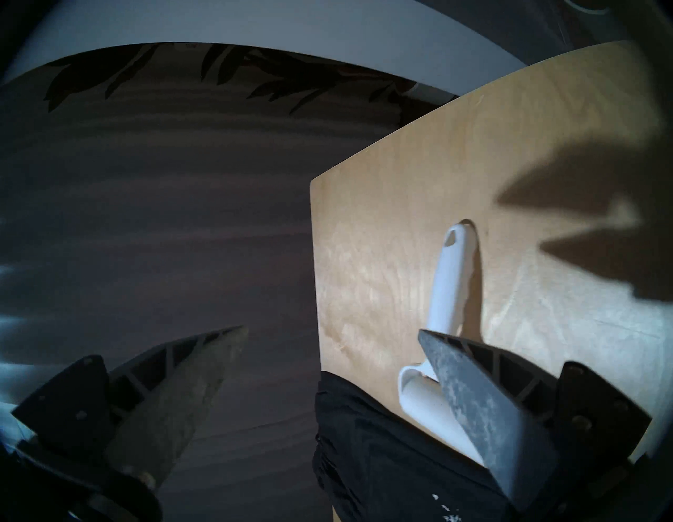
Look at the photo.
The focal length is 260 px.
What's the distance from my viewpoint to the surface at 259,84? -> 995 mm
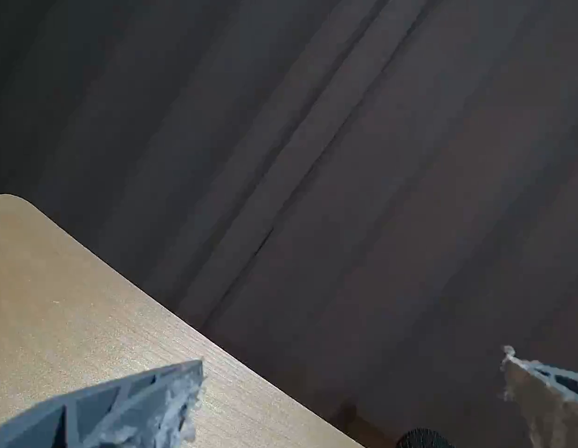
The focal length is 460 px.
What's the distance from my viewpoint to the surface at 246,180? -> 1040 mm
